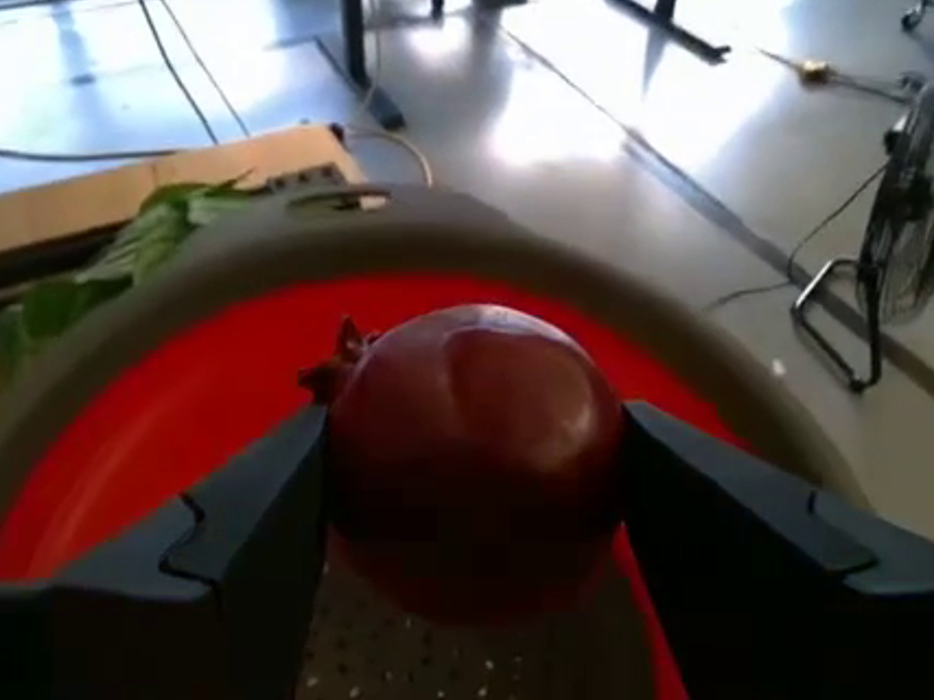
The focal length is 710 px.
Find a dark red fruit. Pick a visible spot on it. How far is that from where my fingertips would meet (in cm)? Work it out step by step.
Where the fingertips would meet: pixel (485, 429), depth ~ 10.9 cm
Dark red fruit: pixel (473, 403), depth ~ 9.2 cm
Forward = object depth - fingertip depth = 9.2 - 10.9 = -1.7 cm
Right of the fingertips ~ -0.3 cm
Down from the fingertips ~ -0.6 cm
Total distance = sqrt(forward**2 + right**2 + down**2) = sqrt((-1.7)**2 + (-0.3)**2 + (-0.6)**2) = 1.8 cm
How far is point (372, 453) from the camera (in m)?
0.094
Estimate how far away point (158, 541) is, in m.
0.064
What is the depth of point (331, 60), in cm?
270.8
